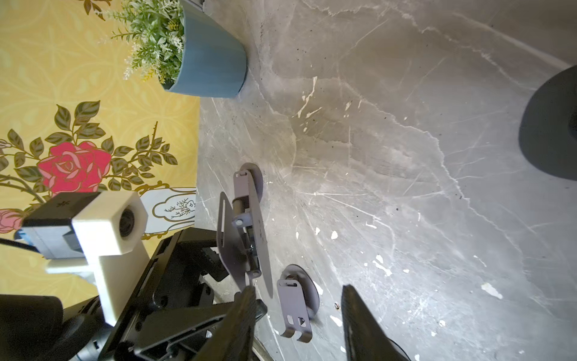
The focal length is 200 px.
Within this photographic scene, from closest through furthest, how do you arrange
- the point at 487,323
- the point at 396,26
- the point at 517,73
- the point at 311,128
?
the point at 517,73, the point at 487,323, the point at 396,26, the point at 311,128

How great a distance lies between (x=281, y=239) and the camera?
36.1cm

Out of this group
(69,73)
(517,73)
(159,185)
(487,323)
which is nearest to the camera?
(517,73)

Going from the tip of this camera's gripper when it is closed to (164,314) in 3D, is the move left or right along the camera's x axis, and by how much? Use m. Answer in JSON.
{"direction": "left", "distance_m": 0.082}

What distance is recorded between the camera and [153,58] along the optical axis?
1.080 feet

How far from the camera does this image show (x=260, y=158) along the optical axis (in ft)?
1.270

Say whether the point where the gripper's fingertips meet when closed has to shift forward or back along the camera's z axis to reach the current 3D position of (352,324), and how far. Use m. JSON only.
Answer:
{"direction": "back", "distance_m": 0.018}

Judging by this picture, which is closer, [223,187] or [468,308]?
[468,308]

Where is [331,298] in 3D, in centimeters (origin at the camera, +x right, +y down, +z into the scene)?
(5.4, 16.1, 30.2)

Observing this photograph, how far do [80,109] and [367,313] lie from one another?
0.658 meters

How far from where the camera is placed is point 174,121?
0.568m

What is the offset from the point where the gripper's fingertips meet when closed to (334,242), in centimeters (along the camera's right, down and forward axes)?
(5.8, 3.1, 19.8)

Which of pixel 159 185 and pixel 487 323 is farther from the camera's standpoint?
pixel 159 185

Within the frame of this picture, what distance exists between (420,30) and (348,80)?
0.278 ft

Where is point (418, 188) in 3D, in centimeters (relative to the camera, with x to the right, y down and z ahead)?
(13.5, 0.7, 22.2)

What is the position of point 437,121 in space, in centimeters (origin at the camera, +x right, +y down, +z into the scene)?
(14.6, -5.8, 20.9)

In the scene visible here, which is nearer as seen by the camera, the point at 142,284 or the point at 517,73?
the point at 142,284

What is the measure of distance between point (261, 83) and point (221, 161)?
0.195 m

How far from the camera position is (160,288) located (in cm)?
14.3

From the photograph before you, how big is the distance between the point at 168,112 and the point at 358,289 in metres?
0.600

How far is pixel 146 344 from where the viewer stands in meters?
0.117

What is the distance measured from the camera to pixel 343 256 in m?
0.285

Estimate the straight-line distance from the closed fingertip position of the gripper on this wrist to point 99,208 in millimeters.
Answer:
119

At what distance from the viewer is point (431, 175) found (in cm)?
21.4

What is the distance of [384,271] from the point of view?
0.819ft

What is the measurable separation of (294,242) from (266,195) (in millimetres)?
96

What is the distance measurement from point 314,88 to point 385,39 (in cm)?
10.3
